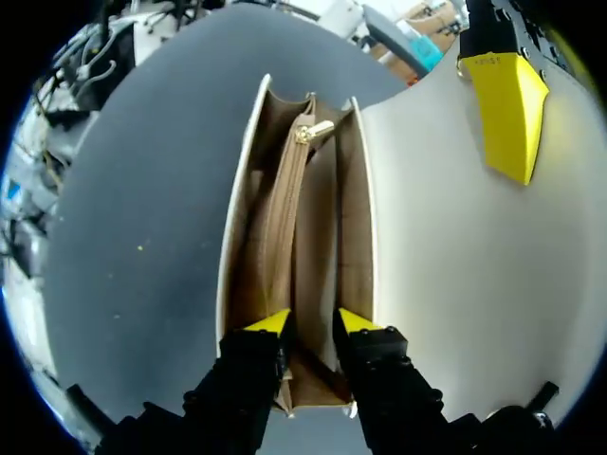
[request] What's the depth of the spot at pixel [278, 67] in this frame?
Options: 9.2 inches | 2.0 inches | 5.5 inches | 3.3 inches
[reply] 9.2 inches
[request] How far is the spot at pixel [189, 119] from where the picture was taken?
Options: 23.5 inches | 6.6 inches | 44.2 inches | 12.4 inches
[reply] 6.6 inches
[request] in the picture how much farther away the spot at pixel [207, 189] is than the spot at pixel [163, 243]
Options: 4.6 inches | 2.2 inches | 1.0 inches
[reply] 1.0 inches
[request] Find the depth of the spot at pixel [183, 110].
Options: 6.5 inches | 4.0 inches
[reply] 6.5 inches
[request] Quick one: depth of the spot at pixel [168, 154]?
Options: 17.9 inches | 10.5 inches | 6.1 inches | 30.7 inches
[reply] 6.1 inches
